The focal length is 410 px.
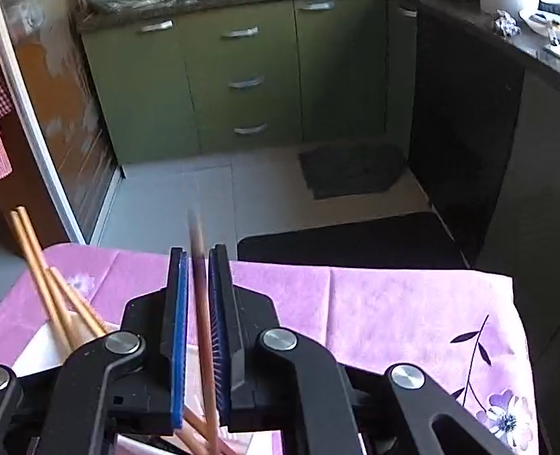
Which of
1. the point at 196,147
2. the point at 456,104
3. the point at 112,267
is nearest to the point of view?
the point at 112,267

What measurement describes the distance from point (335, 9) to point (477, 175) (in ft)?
2.870

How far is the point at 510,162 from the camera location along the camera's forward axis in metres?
0.954

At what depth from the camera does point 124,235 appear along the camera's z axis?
1603 millimetres

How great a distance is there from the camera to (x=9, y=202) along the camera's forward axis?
4.077ft

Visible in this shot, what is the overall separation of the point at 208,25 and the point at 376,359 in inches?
57.93

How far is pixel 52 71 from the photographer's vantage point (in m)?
1.208

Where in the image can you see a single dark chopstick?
[203,297]

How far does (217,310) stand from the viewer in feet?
0.317

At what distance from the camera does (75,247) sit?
0.508m

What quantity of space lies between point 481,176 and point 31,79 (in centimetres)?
141.8

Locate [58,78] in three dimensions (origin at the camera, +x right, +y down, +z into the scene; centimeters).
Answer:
(-78.8, -52.6, 125.7)

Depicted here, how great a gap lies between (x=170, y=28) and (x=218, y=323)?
162.8 centimetres

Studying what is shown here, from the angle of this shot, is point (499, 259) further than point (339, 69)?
No

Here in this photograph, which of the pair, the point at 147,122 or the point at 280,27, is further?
the point at 147,122

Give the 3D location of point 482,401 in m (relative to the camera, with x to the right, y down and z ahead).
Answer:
(0.194, 0.165, 0.328)

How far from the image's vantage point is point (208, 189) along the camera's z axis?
182.0cm

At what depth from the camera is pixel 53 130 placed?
121.8 cm
